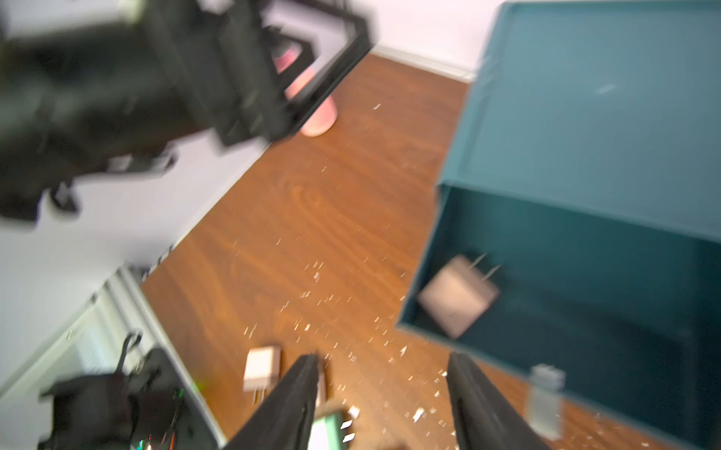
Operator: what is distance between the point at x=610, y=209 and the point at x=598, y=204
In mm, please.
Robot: Approximately 7 mm.
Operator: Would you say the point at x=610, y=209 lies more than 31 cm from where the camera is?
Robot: No.
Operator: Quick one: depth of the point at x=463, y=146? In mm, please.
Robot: Approximately 191 mm.
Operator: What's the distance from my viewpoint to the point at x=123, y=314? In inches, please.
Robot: Approximately 18.7 in.
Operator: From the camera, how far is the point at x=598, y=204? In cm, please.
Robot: Approximately 15.3 cm.
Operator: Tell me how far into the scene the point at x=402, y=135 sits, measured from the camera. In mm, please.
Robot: Approximately 509 mm.
